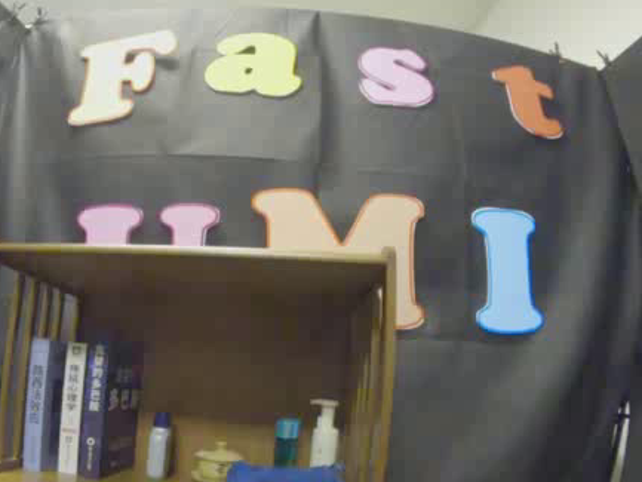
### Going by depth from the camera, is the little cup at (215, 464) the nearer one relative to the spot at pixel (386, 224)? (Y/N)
Y.

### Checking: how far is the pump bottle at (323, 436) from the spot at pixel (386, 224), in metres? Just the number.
0.514

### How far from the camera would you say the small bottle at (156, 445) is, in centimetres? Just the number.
70.1

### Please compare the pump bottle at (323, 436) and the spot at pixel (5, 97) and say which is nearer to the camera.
pump bottle at (323, 436)

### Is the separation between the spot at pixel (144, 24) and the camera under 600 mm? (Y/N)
N.

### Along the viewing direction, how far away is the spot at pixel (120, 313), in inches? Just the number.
35.0

